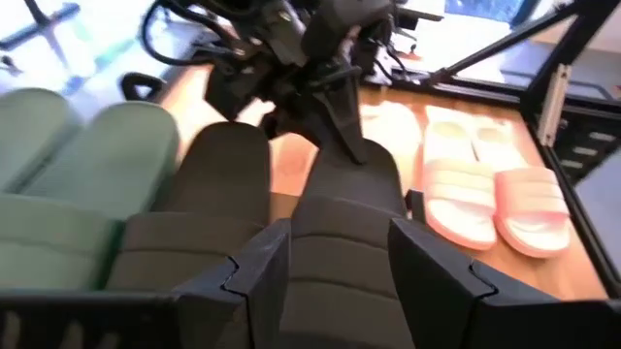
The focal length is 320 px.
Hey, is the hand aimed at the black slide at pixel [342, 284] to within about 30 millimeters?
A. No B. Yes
A
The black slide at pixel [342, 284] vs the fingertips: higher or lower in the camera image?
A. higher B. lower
B
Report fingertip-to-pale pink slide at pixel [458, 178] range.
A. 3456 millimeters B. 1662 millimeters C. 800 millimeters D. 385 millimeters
D
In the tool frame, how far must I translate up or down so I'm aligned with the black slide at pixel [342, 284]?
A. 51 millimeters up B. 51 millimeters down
B
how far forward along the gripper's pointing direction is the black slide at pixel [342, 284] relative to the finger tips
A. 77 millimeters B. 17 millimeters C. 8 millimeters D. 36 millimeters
D
